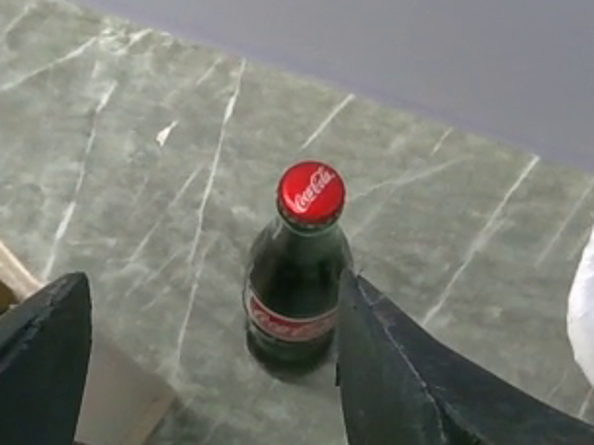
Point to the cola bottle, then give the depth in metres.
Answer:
[299,270], 0.359 metres

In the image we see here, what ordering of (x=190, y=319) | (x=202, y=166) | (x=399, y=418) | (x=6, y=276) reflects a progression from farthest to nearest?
(x=202, y=166) > (x=190, y=319) > (x=6, y=276) > (x=399, y=418)

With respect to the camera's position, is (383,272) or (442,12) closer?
(442,12)

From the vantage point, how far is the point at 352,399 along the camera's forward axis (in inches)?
5.01

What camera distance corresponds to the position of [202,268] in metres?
0.555

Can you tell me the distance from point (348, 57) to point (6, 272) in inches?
14.18

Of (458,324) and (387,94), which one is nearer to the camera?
(458,324)

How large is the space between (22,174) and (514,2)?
0.372 meters

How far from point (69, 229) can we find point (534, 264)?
1.118ft

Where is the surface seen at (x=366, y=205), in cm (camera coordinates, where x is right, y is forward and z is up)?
(5.1, 58.1, 1.3)

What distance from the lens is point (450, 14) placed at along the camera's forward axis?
1.678ft

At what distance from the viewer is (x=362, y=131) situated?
60.5cm

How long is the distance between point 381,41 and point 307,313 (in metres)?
0.250

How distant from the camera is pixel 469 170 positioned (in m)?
0.597

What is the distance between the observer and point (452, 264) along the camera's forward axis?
1.859ft

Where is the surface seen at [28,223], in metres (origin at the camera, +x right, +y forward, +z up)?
(-0.201, 0.560, -0.001)

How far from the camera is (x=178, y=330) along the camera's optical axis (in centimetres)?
53.7

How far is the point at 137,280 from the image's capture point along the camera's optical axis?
54.9 centimetres
